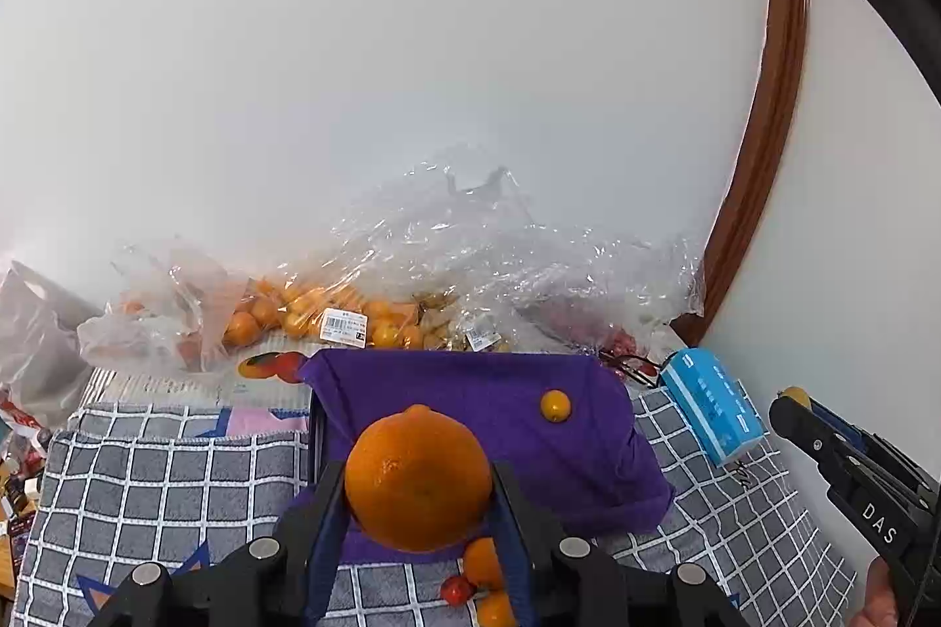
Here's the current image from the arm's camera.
Is the purple cloth at x=590, y=468 supposed to come closer to the camera or go farther from the camera to get to the large orange at x=418, y=482? Answer: Closer.
In the photo, does the purple cloth at x=590, y=468 lie right or left of the large orange at x=418, y=482? Answer: Right.
Does the large orange at x=418, y=482 measure less than 0.02 m in width? (Y/N) Answer: N.
